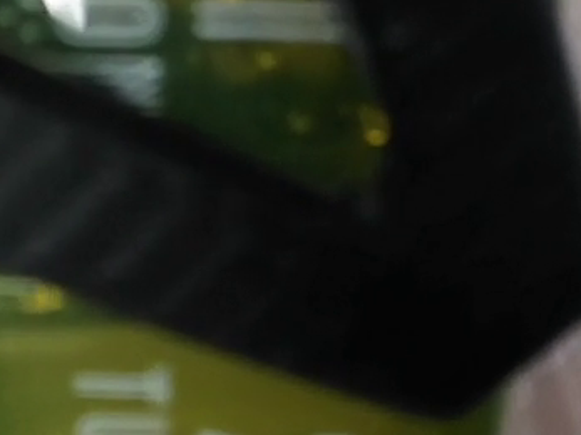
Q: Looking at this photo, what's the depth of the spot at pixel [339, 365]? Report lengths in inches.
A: approximately 1.9 in
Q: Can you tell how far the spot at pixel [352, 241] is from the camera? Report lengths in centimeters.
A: approximately 4.5 cm
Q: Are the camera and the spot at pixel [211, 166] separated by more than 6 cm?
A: no
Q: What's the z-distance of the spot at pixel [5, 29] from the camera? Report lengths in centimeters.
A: approximately 4.8 cm
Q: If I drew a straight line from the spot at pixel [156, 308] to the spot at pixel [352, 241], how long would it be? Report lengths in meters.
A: approximately 0.011 m
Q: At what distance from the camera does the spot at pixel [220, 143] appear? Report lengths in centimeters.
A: approximately 5.0 cm
